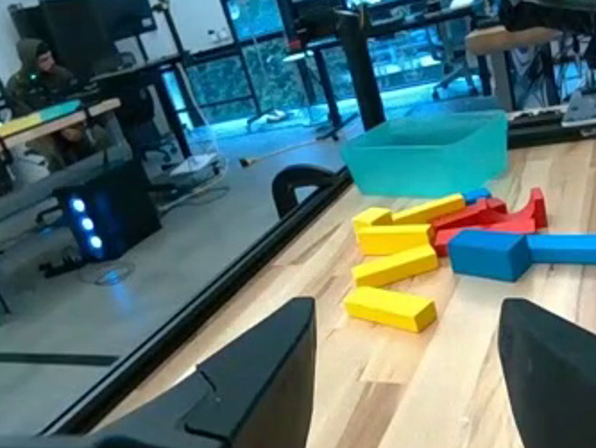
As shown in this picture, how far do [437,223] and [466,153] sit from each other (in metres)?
0.13

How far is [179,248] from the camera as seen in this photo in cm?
340.0

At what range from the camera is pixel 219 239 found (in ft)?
10.93

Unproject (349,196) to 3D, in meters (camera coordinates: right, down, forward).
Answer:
(0.071, -0.037, 0.774)

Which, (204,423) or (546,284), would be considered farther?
(546,284)

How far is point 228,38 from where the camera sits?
4447 millimetres

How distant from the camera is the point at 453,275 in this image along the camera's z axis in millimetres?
489

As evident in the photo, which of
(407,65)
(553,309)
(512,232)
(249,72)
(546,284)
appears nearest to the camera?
(553,309)

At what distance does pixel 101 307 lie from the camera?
2.91 meters

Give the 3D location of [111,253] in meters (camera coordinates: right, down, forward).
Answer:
(-1.098, 0.177, 3.588)

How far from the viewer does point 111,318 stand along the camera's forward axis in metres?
2.75

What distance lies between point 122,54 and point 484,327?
391.5 centimetres

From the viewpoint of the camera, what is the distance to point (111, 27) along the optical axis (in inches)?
150.32

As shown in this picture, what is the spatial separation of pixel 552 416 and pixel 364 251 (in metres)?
0.50

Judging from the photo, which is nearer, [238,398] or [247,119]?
[238,398]

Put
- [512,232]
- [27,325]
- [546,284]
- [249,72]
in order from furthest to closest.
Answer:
1. [249,72]
2. [27,325]
3. [512,232]
4. [546,284]

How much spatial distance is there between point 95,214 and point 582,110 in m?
3.18

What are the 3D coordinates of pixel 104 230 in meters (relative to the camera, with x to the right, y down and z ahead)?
(-1.123, 0.037, 3.538)

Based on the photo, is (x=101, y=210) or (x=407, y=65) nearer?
(x=101, y=210)

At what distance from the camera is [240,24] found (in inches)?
172.61

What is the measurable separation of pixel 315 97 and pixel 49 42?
1.98 meters

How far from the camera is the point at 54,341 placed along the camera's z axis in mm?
2708

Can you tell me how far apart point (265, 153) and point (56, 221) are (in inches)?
61.97
